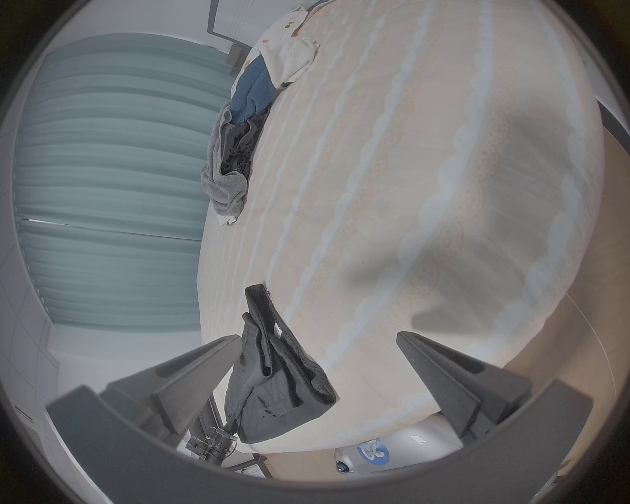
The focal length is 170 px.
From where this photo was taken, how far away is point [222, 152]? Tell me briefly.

Depth: 33.3cm.

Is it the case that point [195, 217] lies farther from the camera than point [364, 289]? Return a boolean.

True

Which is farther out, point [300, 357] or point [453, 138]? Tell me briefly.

Point [300, 357].

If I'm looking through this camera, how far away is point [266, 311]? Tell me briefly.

Around 23.8cm.

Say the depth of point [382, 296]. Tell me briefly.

Roughly 11.8cm from the viewpoint.

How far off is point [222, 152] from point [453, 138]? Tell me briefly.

roughly 43.1cm

